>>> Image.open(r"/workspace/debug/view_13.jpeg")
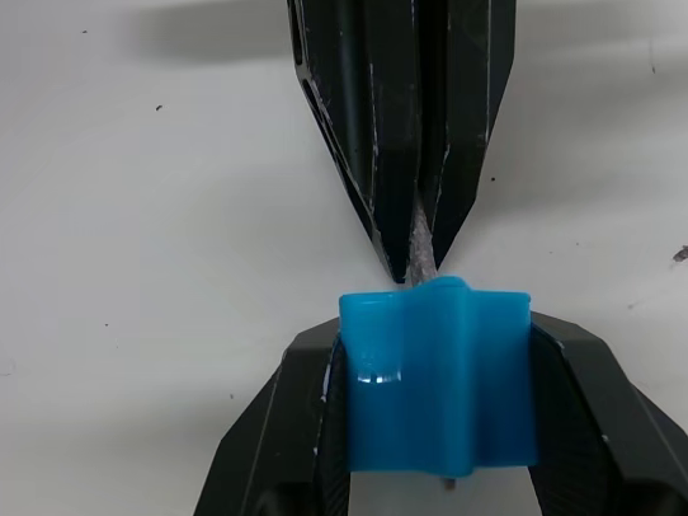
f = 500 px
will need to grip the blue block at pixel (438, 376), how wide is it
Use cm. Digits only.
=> 2.9
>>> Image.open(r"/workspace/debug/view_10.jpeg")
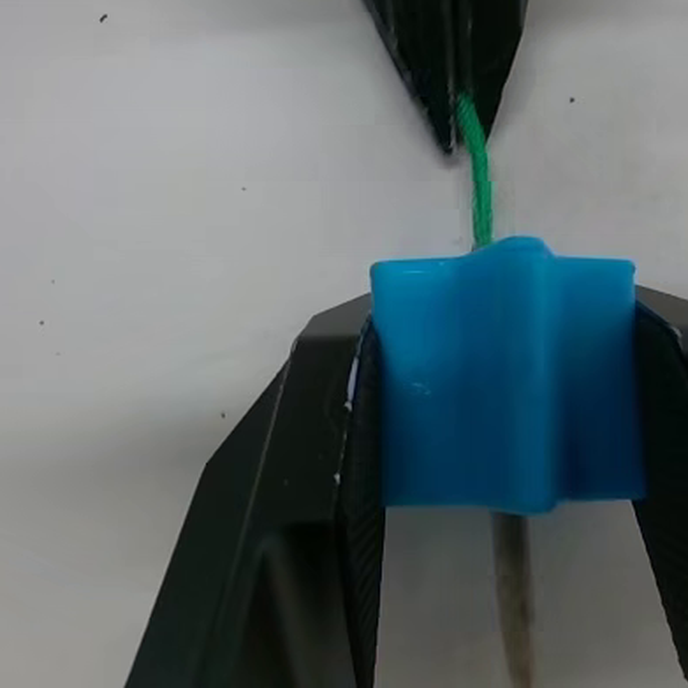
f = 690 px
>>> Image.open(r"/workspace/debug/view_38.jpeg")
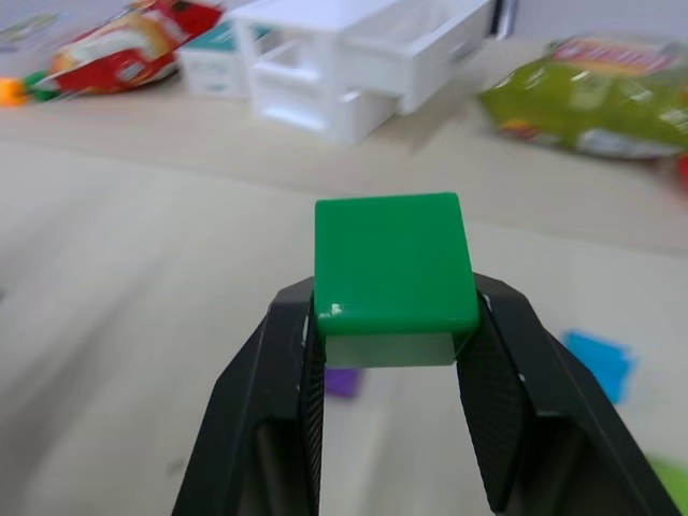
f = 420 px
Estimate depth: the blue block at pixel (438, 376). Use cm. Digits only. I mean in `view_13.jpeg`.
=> 7.5
